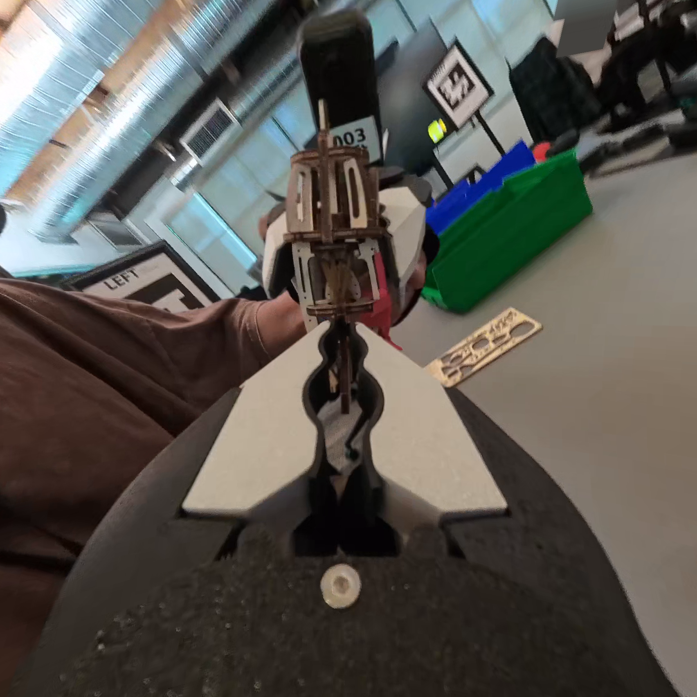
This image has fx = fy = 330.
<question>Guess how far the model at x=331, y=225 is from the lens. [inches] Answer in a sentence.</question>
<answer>The estimated depth of the model at x=331, y=225 from the camera is 5.3in.</answer>
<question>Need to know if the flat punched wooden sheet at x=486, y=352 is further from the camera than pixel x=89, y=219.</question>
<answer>No.</answer>
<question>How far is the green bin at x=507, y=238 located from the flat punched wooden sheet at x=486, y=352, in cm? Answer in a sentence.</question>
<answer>Between the green bin at x=507, y=238 and the flat punched wooden sheet at x=486, y=352, the distance is 22.7cm.</answer>
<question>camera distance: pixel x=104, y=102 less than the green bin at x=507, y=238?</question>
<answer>No.</answer>
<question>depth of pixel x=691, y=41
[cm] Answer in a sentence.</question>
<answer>From where the picture was taken, pixel x=691, y=41 is about 209.4cm away.</answer>
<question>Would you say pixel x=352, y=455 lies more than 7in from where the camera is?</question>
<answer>Yes.</answer>
